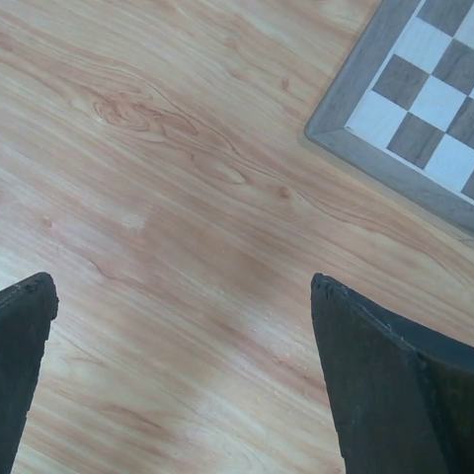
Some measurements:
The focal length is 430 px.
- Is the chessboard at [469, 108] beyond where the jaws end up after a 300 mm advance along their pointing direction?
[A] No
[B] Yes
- A
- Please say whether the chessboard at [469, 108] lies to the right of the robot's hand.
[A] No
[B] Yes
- B
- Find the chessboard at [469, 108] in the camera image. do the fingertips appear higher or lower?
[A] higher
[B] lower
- B
